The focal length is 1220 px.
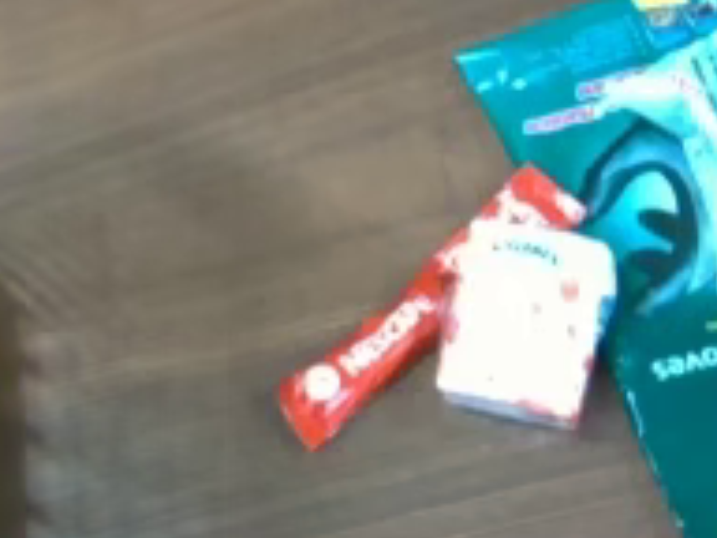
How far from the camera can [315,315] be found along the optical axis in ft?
1.835

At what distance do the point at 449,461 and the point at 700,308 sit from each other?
4.44 inches

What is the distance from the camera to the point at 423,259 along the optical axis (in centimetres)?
56.8

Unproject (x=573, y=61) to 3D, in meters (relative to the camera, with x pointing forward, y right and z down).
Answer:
(0.593, 0.092, -0.093)

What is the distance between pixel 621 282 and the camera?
1.753ft

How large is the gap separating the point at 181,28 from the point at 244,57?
0.045 meters

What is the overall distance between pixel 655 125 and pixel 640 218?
1.71 inches

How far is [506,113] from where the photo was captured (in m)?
0.588

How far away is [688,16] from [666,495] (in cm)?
22.2

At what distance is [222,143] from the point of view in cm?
61.7

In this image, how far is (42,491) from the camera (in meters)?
0.528

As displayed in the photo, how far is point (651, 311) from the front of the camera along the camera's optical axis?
1.729 ft

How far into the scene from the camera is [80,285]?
583mm

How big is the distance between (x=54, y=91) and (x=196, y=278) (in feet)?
0.502

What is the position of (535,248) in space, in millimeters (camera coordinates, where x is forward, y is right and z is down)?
(525, 67, -8)

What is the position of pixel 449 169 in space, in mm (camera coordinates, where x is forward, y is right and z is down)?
(592, 39, -45)

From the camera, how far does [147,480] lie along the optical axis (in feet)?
1.726
